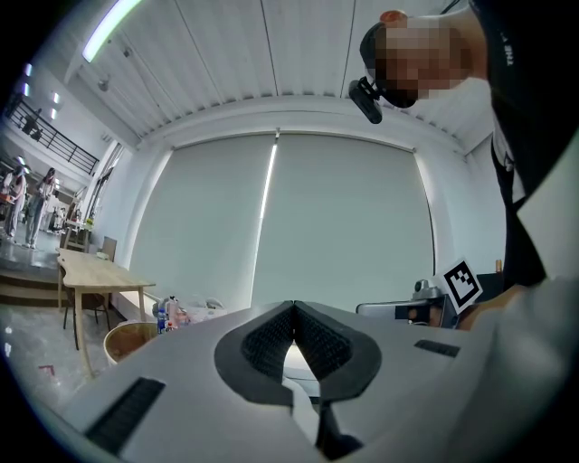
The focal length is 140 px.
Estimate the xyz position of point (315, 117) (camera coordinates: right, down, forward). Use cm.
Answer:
(25.0, -126.4, 122.1)

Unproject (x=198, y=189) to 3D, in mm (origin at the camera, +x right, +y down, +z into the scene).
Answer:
(-1045, -484, 1317)

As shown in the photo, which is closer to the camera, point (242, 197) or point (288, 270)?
point (288, 270)

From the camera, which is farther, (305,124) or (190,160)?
(190,160)

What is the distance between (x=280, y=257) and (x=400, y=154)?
1796 mm

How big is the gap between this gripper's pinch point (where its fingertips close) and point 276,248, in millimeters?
1011

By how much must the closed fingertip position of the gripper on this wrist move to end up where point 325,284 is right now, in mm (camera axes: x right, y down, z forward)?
(249, 352, 907)

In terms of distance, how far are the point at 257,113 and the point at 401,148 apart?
5.778 feet

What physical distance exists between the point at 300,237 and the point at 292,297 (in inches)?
18.97

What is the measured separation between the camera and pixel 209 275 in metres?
1.107

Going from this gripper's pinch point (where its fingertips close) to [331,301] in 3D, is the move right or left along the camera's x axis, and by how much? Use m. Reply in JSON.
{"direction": "right", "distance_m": 0.298}

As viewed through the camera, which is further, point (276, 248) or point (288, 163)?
point (288, 163)

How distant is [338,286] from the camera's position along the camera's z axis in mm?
1004

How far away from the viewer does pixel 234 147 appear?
4.625 ft

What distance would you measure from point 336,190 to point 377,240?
0.578 metres

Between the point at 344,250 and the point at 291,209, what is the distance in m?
0.562

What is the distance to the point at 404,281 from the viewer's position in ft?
3.138

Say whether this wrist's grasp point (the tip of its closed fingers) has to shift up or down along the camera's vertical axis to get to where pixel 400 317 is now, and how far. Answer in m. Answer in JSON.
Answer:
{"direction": "down", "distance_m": 0.061}

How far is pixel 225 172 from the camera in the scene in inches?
52.51

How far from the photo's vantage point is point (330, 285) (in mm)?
1012

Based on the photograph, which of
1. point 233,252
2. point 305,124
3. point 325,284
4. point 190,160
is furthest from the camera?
point 190,160

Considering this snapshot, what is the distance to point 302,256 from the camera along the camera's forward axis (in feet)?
3.539

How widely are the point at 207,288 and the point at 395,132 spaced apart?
258.2 cm

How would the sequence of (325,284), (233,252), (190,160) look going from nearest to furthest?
(325,284) < (233,252) < (190,160)

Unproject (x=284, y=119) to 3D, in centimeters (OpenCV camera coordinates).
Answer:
(-8.7, -126.8, 127.7)

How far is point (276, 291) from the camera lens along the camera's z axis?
1031 mm

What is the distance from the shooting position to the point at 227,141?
1.450 meters
